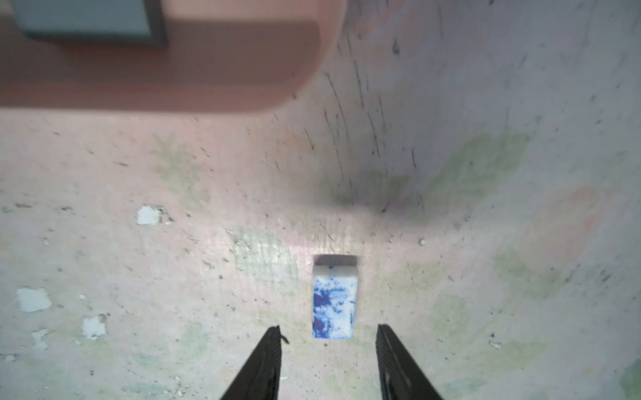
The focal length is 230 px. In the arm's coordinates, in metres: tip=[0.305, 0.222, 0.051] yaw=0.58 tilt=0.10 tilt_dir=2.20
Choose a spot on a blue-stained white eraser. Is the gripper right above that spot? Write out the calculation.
Blue-stained white eraser: at (335, 278)
Where the gripper would land: (324, 283)
Gap right in the picture ≈ 0.006 m
Gap up in the picture ≈ 0.003 m
Picture right, in the arm's axes = (cos(yaw), sin(yaw)) = (cos(0.58), sin(0.58)) = (0.836, 0.548)
Picture up, in the arm's axes = (-sin(yaw), cos(yaw)) = (-0.548, 0.836)
Move = gap right * picture right + gap up * picture up = 0.006 * (0.836, 0.548) + 0.003 * (-0.548, 0.836) = (0.003, 0.006) m
Goal = tip + move = (0.305, 0.222) + (0.003, 0.006) = (0.308, 0.228) m
Length of the move = sqrt(0.003^2 + 0.006^2) = 0.007 m
Lined up (within 0.02 m)? 0.007 < 0.02, so yes
